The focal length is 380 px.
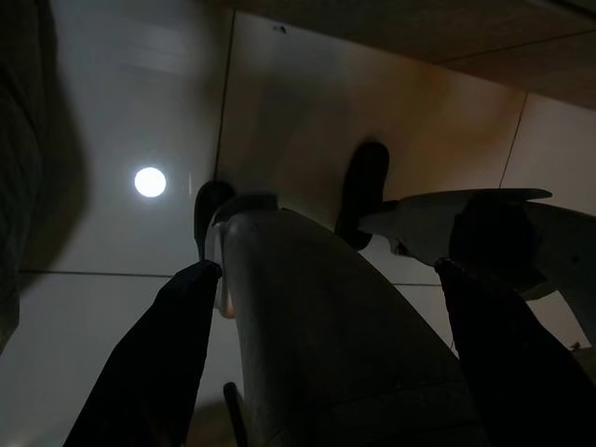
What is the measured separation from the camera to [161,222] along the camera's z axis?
56.0 cm

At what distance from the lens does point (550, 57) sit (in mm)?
476

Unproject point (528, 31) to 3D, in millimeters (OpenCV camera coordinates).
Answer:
(241, -203, 401)

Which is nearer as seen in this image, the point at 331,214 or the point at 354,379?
the point at 354,379

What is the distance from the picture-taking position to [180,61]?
1.669 feet

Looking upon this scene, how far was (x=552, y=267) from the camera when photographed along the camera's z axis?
0.30 meters

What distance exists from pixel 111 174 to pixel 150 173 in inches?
1.98

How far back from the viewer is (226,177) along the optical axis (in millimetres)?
569

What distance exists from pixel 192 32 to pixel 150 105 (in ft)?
0.37

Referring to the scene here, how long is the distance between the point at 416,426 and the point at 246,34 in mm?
540

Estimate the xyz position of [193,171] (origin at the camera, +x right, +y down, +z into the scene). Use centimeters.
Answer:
(-15.7, -7.4, 55.4)

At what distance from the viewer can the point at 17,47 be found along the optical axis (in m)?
0.37

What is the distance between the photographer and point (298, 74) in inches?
22.11

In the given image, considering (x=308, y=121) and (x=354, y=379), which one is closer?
(x=354, y=379)

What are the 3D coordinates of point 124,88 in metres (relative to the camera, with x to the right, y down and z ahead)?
(-0.231, -0.175, 0.496)

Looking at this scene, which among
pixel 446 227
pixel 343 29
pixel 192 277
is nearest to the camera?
pixel 192 277

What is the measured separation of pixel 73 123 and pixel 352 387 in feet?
1.69

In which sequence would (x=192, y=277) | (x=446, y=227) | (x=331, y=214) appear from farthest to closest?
1. (x=331, y=214)
2. (x=446, y=227)
3. (x=192, y=277)

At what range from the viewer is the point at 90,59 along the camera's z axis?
0.47 metres

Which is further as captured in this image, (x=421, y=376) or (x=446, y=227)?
(x=446, y=227)

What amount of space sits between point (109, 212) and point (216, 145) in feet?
0.58

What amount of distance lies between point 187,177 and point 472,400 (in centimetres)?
52.0

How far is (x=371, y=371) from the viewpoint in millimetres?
111
